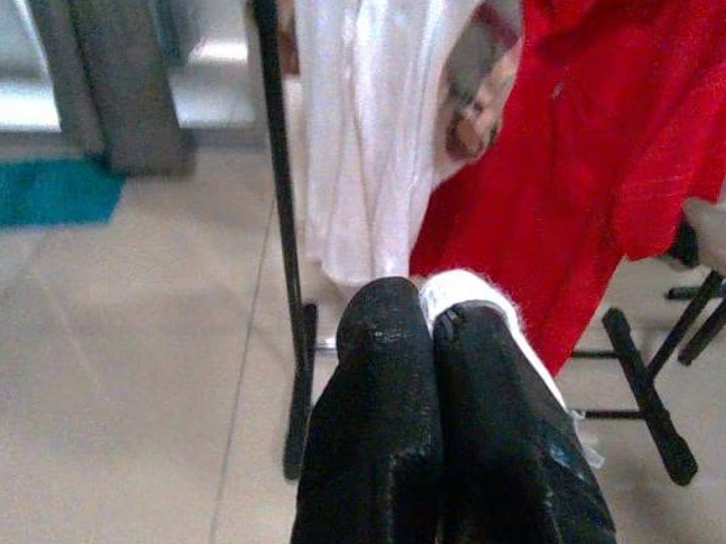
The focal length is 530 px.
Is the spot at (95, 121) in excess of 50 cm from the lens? yes
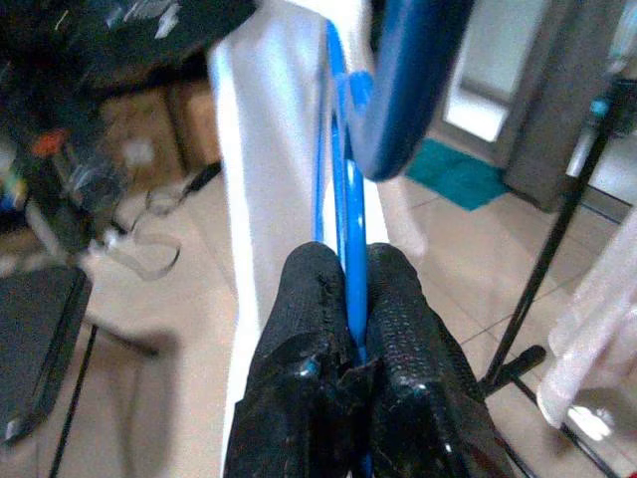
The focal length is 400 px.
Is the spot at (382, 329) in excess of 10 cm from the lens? no
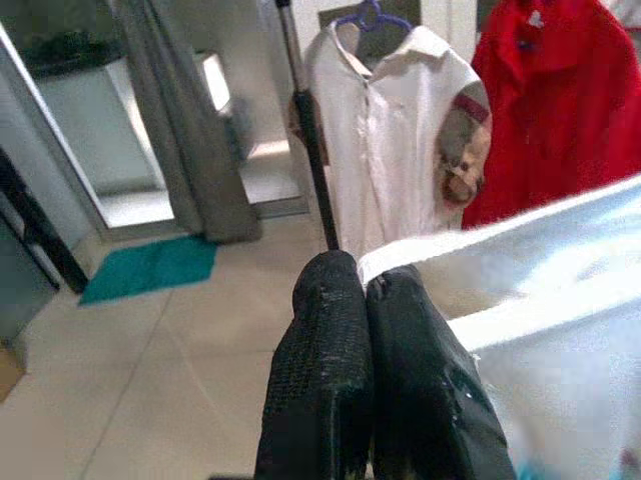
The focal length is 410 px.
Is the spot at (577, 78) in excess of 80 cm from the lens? no
